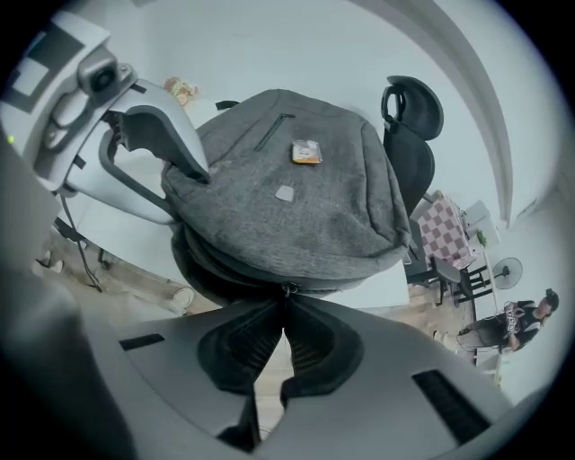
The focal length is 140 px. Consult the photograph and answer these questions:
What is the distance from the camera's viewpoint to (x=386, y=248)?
0.12m

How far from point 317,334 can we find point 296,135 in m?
0.26

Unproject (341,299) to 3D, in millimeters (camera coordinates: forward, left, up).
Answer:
(145, -67, -86)

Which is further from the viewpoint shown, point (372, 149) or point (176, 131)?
point (372, 149)

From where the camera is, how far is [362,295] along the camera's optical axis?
151 millimetres

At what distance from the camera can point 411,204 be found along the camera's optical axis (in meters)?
0.31

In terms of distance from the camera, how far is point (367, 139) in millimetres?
211

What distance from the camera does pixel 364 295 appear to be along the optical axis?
0.495 ft

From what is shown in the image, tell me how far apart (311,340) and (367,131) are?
0.35 meters

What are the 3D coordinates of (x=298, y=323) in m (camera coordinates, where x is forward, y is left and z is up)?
(0.082, -0.009, -0.066)

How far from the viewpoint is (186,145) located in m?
0.09

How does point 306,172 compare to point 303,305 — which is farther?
point 306,172

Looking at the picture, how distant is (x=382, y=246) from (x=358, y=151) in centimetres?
16.2

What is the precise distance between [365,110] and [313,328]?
86.1 cm

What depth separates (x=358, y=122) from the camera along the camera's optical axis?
241mm

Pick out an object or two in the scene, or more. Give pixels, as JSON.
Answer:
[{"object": "black office chair", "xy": [409, 116]}]

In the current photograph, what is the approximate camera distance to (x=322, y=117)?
9.34 inches

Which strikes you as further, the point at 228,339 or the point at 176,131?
the point at 176,131
